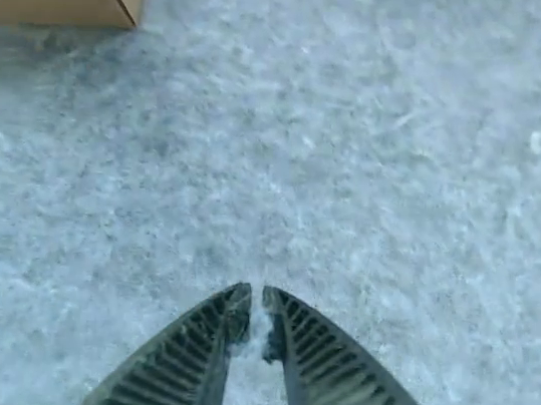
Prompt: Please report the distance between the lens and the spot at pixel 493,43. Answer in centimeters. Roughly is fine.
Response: Approximately 19cm.

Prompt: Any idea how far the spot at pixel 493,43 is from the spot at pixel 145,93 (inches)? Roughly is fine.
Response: Somewhere around 6in.

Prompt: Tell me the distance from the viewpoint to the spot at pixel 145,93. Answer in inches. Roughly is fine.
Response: I'd say 8in.

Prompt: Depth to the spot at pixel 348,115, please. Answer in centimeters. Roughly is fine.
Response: Close to 19cm.

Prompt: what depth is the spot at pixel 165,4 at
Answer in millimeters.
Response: I'd estimate 209mm.

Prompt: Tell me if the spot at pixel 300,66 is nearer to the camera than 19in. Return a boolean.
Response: true

